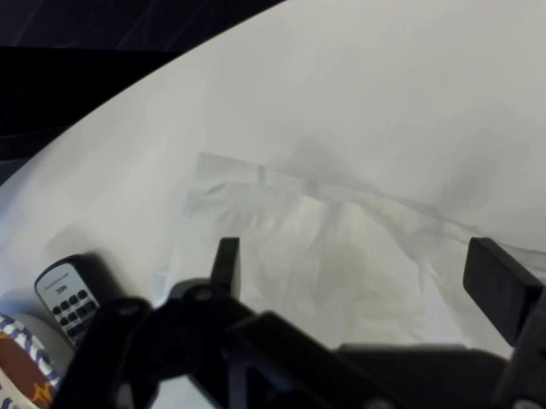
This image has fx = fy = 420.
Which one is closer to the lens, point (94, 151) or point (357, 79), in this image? point (357, 79)
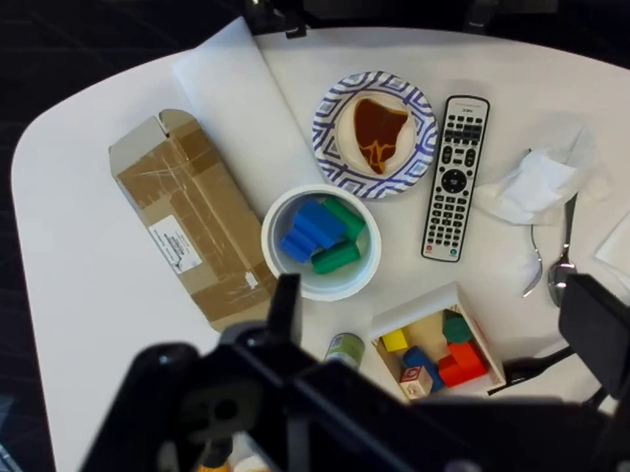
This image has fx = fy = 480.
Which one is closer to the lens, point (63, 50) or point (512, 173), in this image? point (512, 173)
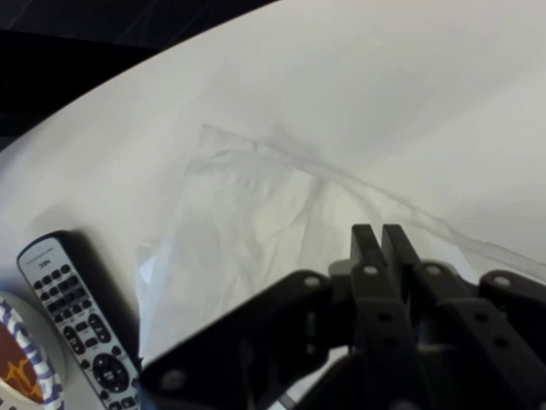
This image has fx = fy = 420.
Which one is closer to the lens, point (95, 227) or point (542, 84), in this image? point (542, 84)
